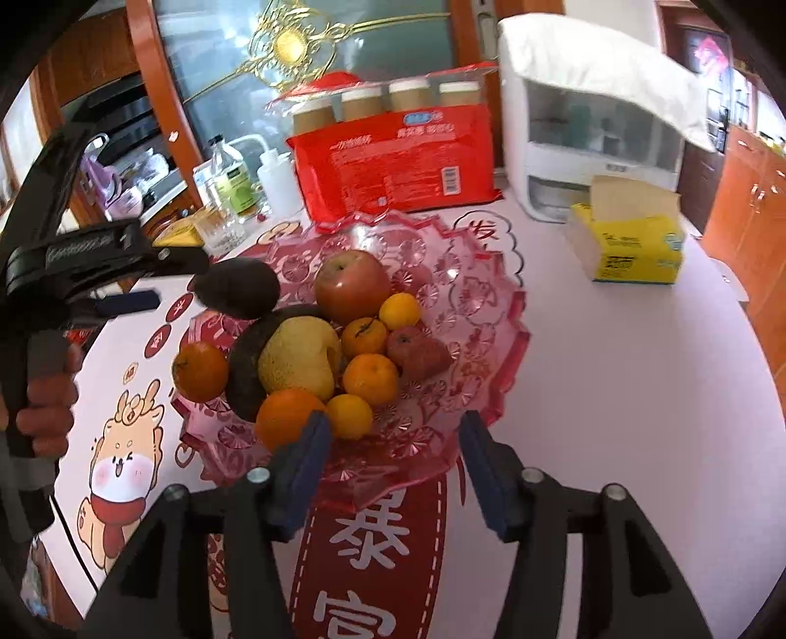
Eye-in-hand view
Question: open gripper how much for the apple at (350, 285) in cm? Number only.
Answer: 6.4

Question: As seen in the photo, which lies farther from the camera: the yellow tissue box at (629, 236) or the avocado at (238, 287)?
Answer: yellow tissue box

